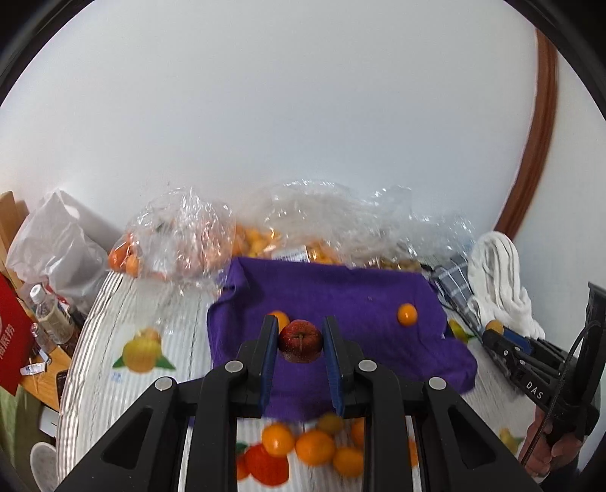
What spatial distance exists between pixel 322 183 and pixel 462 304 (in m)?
0.338

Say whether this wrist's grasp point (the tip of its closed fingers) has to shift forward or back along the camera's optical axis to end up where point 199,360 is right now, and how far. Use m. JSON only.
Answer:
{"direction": "forward", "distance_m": 0.109}

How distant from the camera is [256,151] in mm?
357

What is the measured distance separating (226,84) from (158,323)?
372 millimetres

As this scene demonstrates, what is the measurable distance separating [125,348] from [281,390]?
20.2cm

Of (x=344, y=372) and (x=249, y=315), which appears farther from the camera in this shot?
(x=249, y=315)

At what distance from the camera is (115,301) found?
264mm

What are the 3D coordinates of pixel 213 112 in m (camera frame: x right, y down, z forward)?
(-0.140, -0.245, 0.304)

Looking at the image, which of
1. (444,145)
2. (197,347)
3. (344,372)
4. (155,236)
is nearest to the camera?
(344,372)

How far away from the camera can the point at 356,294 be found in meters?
0.365

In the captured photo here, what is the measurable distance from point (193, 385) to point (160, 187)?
1.370ft

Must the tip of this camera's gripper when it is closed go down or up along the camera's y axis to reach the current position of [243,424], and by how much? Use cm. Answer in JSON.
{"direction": "down", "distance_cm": 13.3}

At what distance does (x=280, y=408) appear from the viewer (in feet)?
0.635

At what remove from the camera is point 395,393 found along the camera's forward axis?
0.061m

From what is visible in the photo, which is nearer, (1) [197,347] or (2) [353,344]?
(2) [353,344]

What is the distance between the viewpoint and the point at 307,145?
361 mm

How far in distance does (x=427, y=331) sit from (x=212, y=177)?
442mm

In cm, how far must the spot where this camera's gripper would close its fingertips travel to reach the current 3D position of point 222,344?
13.6

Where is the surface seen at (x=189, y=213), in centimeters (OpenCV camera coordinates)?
(-16.1, -7.3, 31.0)

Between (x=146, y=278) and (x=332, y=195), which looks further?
(x=332, y=195)

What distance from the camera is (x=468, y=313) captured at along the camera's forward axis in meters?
0.337

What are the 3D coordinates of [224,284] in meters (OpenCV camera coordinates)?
(-0.099, 0.028, 0.297)

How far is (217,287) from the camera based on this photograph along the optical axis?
0.295 metres

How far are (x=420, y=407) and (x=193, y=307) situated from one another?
0.986ft

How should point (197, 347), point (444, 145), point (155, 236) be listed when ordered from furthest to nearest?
point (444, 145) > point (155, 236) > point (197, 347)

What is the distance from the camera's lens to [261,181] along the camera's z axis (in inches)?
15.18

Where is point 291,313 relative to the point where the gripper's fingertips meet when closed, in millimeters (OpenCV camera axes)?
(-10, 36, 185)
